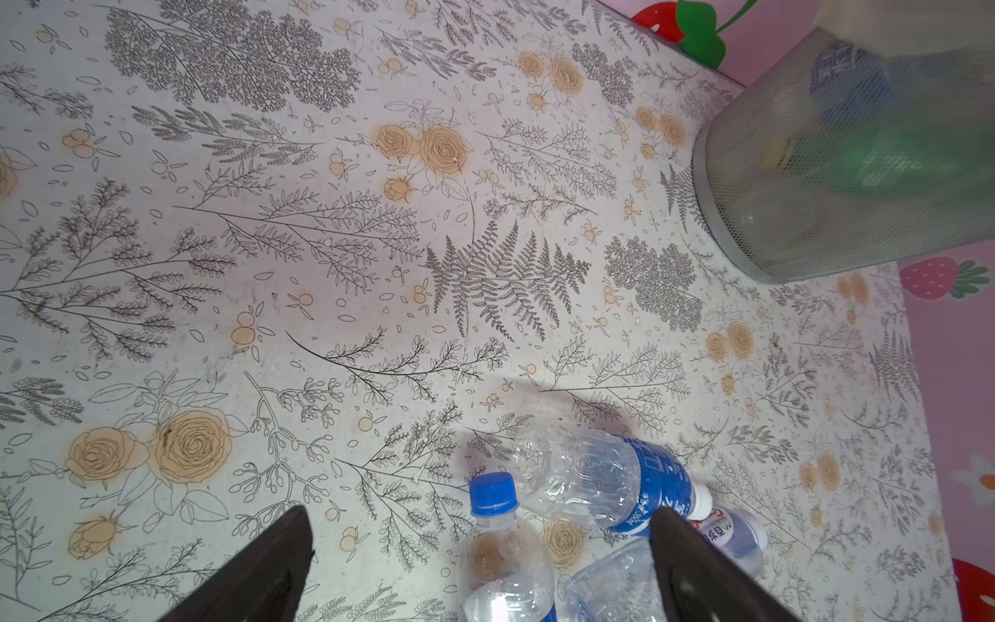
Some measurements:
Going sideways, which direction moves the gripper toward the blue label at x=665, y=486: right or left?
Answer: right
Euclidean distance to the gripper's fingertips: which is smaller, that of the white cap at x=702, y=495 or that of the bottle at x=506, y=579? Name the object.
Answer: the bottle
